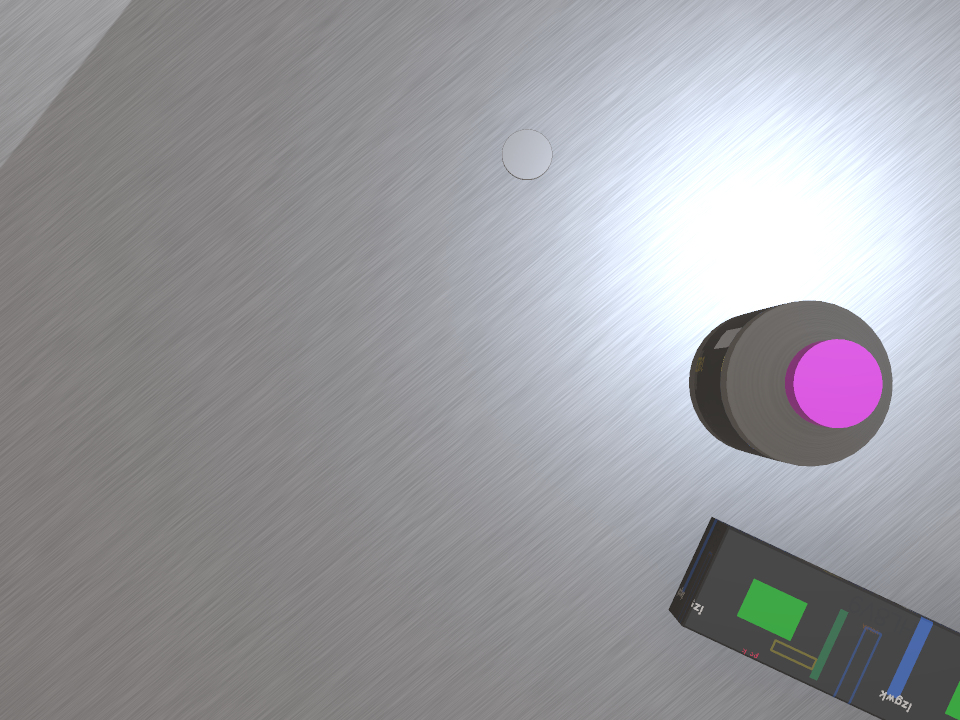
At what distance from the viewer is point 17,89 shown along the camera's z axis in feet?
1.902

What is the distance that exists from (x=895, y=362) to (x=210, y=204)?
304 mm

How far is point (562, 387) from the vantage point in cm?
57.8

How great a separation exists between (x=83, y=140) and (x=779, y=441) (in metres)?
0.321

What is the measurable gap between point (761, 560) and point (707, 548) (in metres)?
0.027

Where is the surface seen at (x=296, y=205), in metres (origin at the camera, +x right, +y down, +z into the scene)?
(-0.079, -0.067, 0.579)

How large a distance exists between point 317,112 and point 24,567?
0.766 feet

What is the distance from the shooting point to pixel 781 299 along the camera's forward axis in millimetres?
578

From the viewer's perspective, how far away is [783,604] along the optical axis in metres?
0.537

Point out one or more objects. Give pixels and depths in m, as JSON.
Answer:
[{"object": "bottle", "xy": [793, 383], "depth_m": 0.451}]

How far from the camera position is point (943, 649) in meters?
0.536

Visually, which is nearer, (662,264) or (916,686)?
(916,686)

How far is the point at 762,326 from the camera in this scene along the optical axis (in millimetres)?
486

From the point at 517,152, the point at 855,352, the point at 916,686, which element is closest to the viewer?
the point at 855,352

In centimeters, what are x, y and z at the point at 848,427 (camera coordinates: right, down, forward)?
(13.0, 2.4, 47.1)

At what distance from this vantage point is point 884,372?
483 millimetres

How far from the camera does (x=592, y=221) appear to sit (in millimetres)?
579

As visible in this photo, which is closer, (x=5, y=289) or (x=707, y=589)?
(x=707, y=589)
